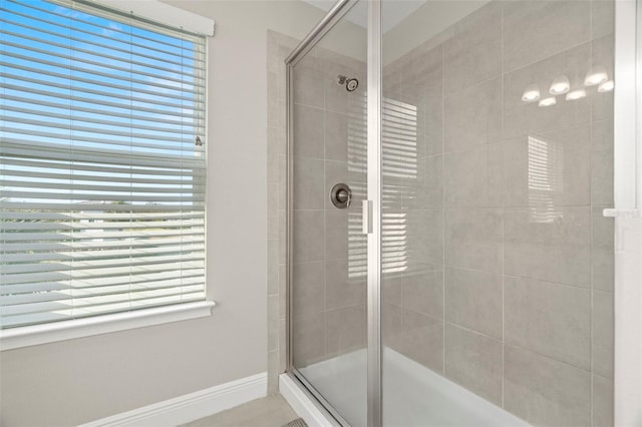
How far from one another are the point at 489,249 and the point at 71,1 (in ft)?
6.57

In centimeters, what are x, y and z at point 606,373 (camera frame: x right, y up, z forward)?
(72, -41, 74)

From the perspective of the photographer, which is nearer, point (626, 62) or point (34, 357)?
point (626, 62)

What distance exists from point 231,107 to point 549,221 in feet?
4.91

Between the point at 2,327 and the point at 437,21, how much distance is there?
2.10 meters

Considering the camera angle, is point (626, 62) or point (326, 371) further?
point (326, 371)

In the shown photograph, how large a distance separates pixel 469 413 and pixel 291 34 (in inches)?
83.3

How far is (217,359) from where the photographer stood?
5.14 feet

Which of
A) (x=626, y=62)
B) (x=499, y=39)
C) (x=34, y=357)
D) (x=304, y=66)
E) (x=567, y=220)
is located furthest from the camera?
(x=304, y=66)

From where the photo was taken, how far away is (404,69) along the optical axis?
1.12 m

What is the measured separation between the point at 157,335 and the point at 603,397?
65.6 inches

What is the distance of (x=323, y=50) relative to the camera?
1.48 meters

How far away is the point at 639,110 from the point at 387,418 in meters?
1.20

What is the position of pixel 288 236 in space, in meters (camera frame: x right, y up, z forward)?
(-0.20, -0.14, 1.76)

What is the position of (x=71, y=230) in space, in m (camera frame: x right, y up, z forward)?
(-1.07, -0.07, 1.26)

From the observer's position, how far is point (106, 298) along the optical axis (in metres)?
1.33

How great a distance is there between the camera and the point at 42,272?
3.99 ft

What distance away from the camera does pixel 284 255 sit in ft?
5.75

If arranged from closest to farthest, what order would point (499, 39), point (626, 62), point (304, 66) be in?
point (626, 62) → point (499, 39) → point (304, 66)

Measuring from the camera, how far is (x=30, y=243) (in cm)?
119

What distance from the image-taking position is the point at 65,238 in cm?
125

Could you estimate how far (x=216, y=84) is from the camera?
5.08 feet

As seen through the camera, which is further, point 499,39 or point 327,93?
point 327,93
